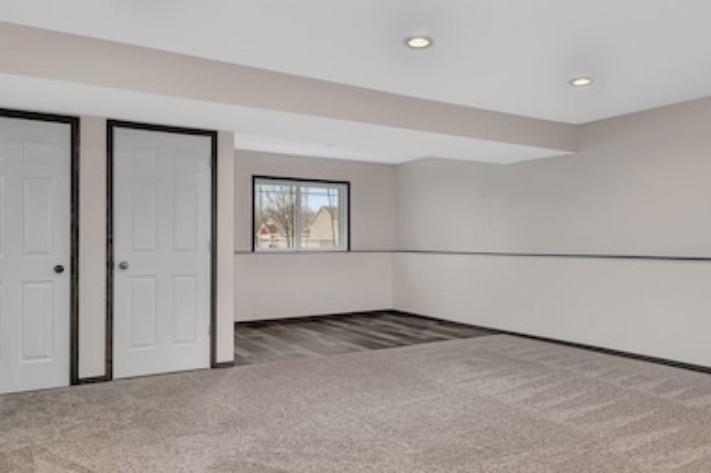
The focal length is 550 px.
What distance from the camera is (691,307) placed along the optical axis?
15.7 feet

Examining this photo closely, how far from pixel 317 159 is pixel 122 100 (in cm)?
446

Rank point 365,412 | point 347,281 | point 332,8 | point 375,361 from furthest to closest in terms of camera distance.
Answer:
point 347,281 > point 375,361 > point 365,412 > point 332,8

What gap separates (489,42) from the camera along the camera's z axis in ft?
11.5

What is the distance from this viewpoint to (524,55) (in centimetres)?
373

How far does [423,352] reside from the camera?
563 cm

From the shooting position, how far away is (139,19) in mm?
3263

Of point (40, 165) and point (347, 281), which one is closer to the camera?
point (40, 165)

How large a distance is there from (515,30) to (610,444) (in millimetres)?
2472

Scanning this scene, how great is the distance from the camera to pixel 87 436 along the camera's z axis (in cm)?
328

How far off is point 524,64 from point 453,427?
2.55 metres

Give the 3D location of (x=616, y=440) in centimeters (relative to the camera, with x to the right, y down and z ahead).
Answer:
(149, 116, 307)

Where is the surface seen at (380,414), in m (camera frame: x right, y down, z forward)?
(0.17, 1.17, 3.62)

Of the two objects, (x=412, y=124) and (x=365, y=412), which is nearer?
(x=365, y=412)

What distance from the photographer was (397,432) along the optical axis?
3257 millimetres

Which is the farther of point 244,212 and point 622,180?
point 244,212

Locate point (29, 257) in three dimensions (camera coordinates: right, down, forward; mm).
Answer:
(-2473, 158, 4329)

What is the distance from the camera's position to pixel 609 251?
18.9ft

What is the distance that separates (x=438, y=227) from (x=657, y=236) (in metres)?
3.42

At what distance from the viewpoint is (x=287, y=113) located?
4.28m

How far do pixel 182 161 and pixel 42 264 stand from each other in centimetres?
136

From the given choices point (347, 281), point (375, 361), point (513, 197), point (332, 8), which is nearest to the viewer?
point (332, 8)

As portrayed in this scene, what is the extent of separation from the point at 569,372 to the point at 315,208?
4.86 meters
